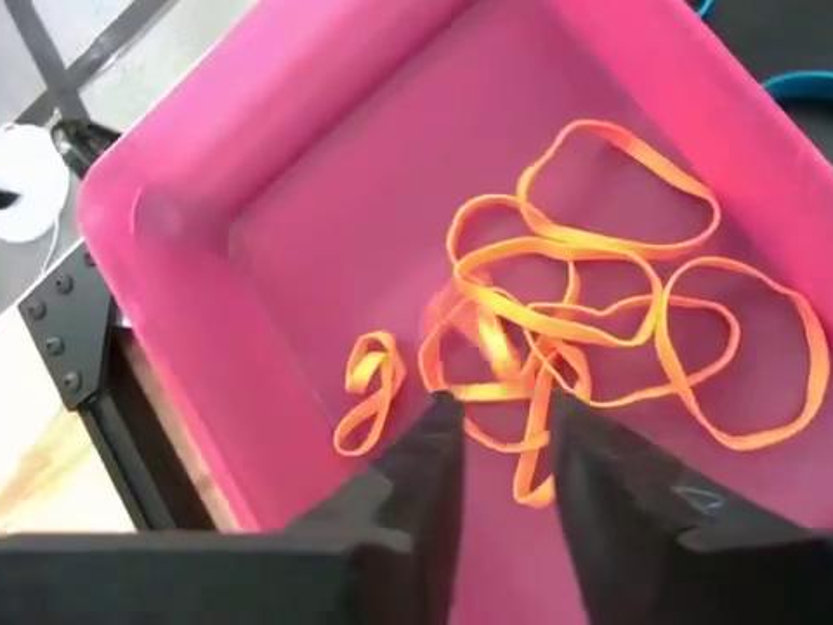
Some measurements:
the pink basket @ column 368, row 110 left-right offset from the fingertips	Left by 4.7 centimeters.
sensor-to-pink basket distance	23.2 centimeters.
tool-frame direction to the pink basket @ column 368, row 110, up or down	Up.
